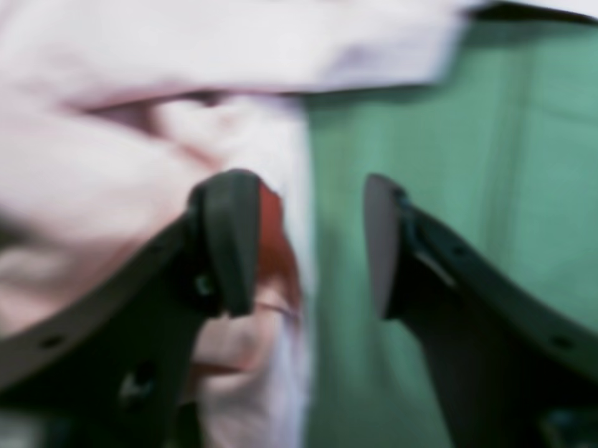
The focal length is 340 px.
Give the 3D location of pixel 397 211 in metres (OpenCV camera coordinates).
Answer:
(0.027, -0.003, 0.092)

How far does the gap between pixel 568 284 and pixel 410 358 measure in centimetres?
12.6

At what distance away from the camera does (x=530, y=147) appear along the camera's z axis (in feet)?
0.814

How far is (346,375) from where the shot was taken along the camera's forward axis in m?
0.223

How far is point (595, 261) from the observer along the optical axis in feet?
0.780

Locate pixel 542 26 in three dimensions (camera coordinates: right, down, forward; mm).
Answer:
(193, -157, 262)

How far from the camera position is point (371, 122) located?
0.246m

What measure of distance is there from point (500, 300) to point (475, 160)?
21.4cm

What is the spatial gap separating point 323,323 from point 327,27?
211 mm

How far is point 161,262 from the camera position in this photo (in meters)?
0.079

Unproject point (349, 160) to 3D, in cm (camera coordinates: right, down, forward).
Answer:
(3.6, -4.5, 24.2)

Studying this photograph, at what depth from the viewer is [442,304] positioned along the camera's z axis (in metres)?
0.076

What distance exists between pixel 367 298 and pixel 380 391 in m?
0.061

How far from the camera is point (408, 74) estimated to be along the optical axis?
0.250 meters

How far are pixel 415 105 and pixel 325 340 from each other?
18.0cm

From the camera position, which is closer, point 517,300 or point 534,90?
point 517,300

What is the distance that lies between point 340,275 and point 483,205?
0.379 feet

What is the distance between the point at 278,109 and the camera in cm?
23.5

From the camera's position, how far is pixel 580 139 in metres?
0.250

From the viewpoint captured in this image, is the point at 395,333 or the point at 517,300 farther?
the point at 395,333

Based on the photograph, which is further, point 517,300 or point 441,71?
point 441,71
